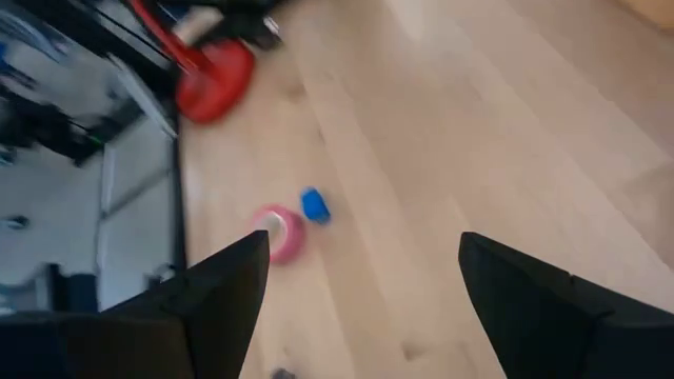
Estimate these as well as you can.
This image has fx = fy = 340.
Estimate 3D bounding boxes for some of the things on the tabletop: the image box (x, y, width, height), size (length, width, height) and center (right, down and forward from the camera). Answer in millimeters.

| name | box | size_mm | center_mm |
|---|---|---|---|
| blue block | [301, 187, 30, 37] | [36, 22, 20] | [-22, 17, 362] |

